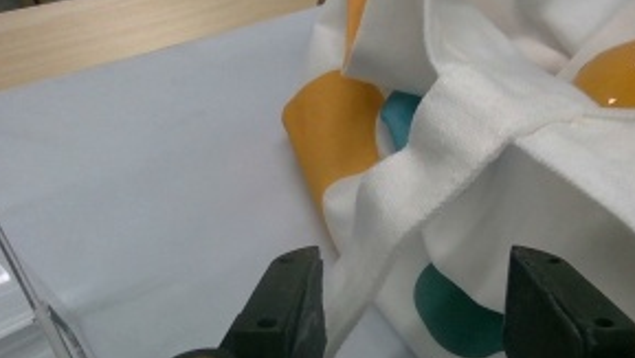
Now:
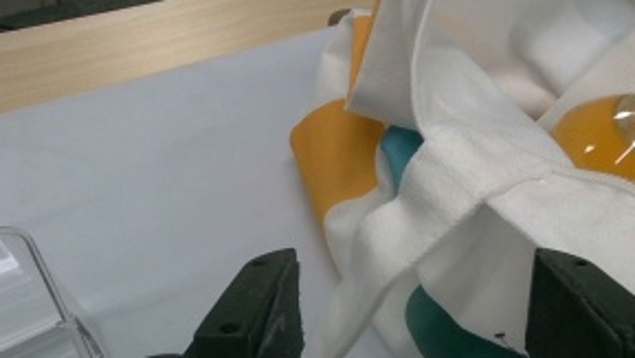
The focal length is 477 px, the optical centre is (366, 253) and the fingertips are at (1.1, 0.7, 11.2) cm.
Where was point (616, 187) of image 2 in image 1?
out of view
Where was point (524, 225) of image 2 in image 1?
[560, 164]
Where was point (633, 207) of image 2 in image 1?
out of view
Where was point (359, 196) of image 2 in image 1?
[359, 172]
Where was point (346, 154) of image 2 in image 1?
[343, 127]
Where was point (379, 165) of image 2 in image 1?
[380, 138]
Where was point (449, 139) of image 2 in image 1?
[467, 74]
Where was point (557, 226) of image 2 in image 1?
[600, 165]
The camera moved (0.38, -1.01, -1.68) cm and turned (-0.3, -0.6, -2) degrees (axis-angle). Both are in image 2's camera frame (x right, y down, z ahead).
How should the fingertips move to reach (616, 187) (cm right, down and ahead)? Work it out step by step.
In image 1: out of view, so can't triangulate
Depth: about 10.6 cm
Right of the camera = (x - centre x) * depth / focal length = (616 - 366) * 10.6 / 477 = 5.6 cm
Down from the camera = (y - centre y) * depth / focal length = (187 - 253) * 10.6 / 477 = -1.5 cm
From the fingertips = (right, down, depth) - fingertips = (5.6, -1.5, 10.6) - (1.1, 0.7, 11.2) = (4.5, -2.2, -0.6) cm
Between the fingers? no
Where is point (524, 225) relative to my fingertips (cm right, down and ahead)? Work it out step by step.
In image 1: (560, 164)
Lens distortion: small
Corrected for the turn = (560, 164) rotated by (0.3, 0.6, 2) degrees = (569, 168)
Parallax in y = 168 - 225 = -57 px
Pixels from centre = 168 - 253 = -85 px
Depth = (focal length * move down - pixels from centre * move ahead) / parallax = (477 * (-1.01) - (-85) * (-1.68)) / (-57) = (-481.77 - 142.8) / (-57) = -624.57 / (-57) = 11.0 cm
Right of the camera = (x - centre x) * depth / focal length = (524 - 366) * 11.0 / 477 = 3.6 cm
Down from the camera = (y - centre y) * depth / focal length = (225 - 253) * 11.0 / 477 = -0.6 cm
From the fingertips = (right, down, depth) - fingertips = (3.6, -0.6, 11.0) - (1.1, 0.7, 11.2) = (2.5, -1.3, -0.2) cm
Between the fingers? maybe
